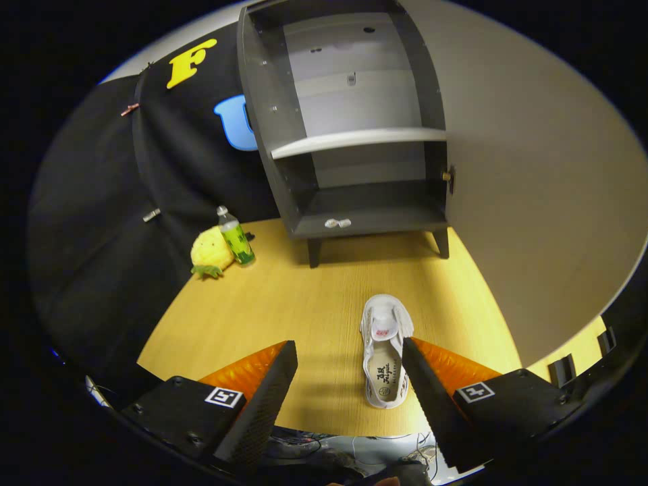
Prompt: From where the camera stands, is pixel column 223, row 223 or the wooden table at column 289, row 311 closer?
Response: The wooden table at column 289, row 311

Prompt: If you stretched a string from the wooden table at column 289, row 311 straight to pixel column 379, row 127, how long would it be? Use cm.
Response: Approximately 60.7 cm

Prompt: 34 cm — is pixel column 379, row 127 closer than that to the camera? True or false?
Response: False

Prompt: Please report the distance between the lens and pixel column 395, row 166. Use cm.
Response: Approximately 62.1 cm

